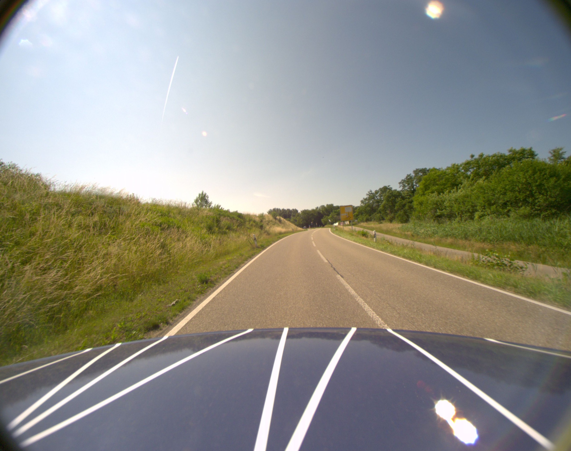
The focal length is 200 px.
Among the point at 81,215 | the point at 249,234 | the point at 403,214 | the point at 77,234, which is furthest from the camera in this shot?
the point at 403,214

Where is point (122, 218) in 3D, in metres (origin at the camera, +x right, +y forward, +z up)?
(-8.55, 10.45, 0.50)

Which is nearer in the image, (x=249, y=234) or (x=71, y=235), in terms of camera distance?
(x=71, y=235)

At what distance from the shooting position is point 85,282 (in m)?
4.56

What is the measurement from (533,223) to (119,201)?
1028 inches

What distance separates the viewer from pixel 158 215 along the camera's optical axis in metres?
12.8

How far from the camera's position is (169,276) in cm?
718

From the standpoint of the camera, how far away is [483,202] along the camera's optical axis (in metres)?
18.9

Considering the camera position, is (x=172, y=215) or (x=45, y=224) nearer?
(x=45, y=224)

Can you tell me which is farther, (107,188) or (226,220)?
(226,220)

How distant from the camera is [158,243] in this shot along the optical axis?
889 cm

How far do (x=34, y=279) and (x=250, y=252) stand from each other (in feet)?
27.9

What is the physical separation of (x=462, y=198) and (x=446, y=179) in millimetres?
25293

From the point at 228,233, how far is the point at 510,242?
70.5ft

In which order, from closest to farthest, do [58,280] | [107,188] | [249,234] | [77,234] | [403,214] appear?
[58,280], [77,234], [107,188], [249,234], [403,214]

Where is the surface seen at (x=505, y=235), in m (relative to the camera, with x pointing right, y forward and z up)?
(15.22, 13.95, -0.57)

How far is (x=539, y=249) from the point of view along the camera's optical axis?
11.9m

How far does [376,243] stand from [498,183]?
14.8 meters

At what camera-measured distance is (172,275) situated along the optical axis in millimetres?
7219

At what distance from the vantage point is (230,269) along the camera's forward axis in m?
7.60

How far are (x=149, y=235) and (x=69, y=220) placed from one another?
2775 mm

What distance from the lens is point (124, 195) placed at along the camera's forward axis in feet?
39.6

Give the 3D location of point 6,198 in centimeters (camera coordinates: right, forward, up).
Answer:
(-931, 667, 98)
